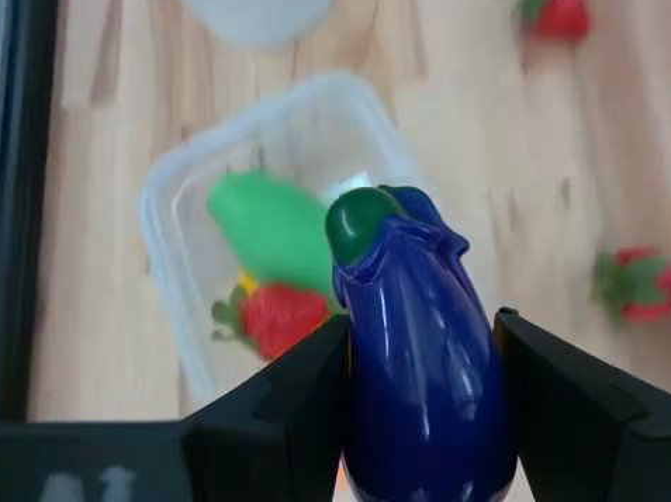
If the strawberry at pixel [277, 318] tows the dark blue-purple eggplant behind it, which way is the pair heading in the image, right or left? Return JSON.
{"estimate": "left"}
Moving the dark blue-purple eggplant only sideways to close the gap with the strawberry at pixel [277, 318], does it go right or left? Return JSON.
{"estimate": "left"}
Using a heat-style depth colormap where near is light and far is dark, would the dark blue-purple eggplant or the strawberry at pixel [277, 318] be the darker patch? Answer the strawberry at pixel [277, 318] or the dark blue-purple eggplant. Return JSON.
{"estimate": "the strawberry"}
